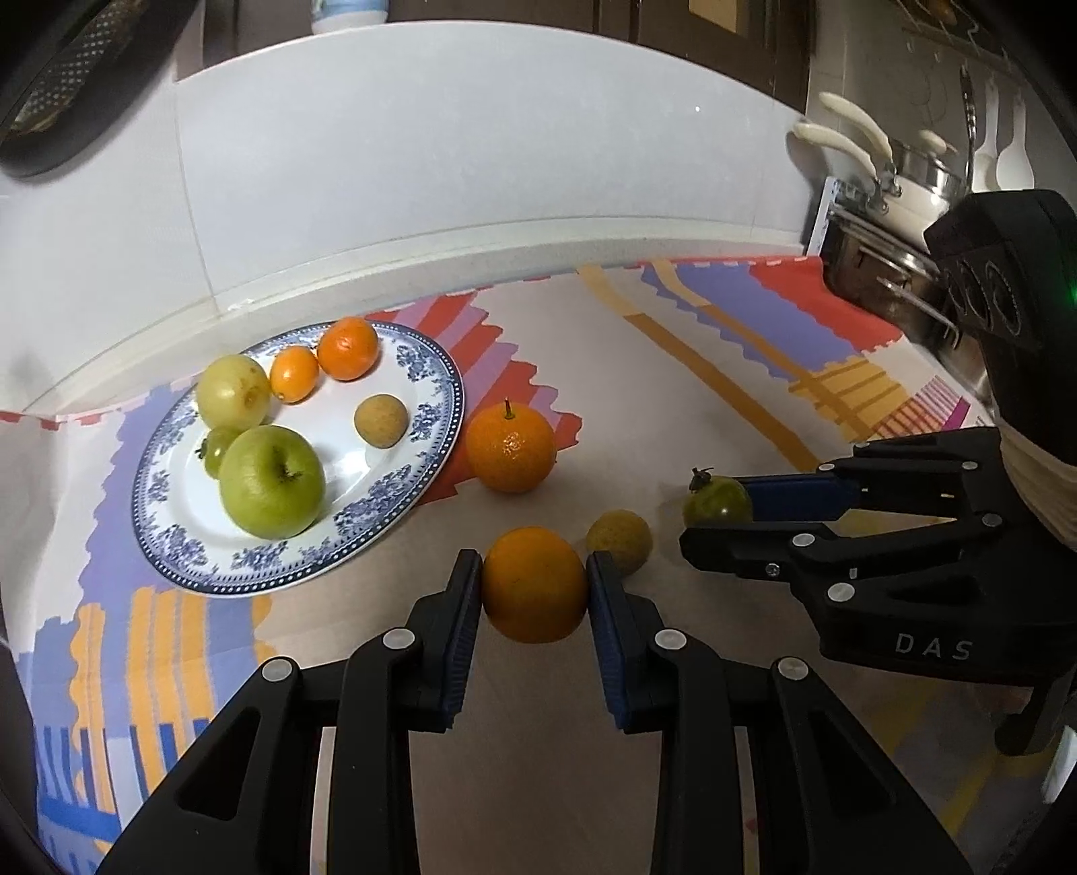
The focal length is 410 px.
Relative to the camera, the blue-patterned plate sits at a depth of 18.2 centimeters.
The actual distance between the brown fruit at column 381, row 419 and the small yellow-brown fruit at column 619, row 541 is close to 12.4 centimeters.
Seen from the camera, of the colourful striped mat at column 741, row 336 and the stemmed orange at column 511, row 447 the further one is the colourful striped mat.
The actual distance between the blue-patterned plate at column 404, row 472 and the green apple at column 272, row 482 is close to 6.1 centimeters.
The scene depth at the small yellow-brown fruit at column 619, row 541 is 14.7 centimeters.
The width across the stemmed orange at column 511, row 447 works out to 3.9 centimeters.
